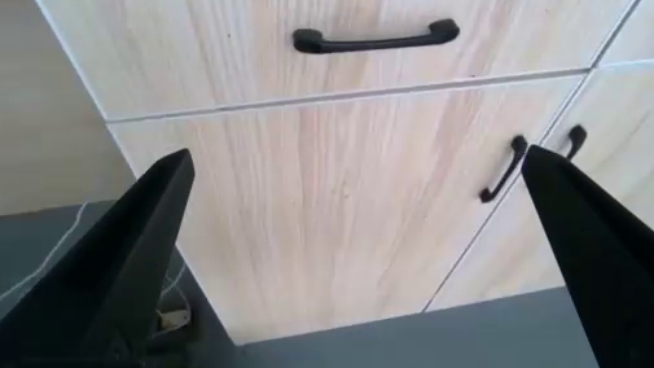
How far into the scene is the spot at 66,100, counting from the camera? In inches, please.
About 38.2 in.
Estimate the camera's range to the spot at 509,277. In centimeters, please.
About 97.9 cm.
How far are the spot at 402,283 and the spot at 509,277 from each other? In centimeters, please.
About 27.2 cm.
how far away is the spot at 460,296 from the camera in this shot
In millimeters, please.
About 1033 mm.
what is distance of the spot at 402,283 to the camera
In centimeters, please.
About 90.8 cm.
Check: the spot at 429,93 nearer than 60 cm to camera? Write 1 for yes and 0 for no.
1
